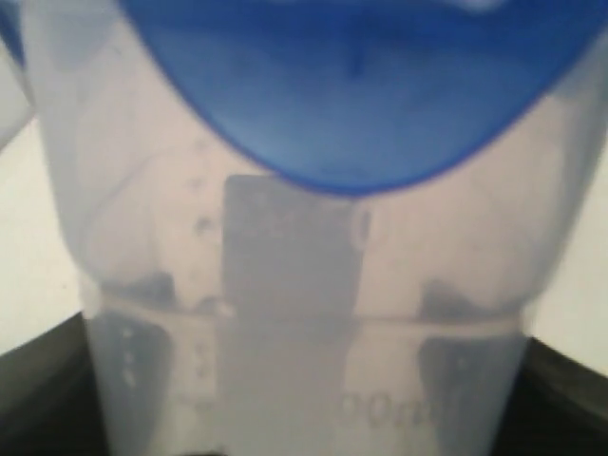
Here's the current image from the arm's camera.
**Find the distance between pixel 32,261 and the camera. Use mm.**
412 millimetres.

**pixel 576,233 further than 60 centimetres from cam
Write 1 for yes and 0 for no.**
0

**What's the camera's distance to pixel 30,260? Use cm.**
41.4 centimetres.

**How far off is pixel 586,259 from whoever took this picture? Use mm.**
363 millimetres.

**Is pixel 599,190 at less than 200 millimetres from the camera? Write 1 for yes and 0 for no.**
0

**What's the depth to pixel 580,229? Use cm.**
38.6 centimetres.

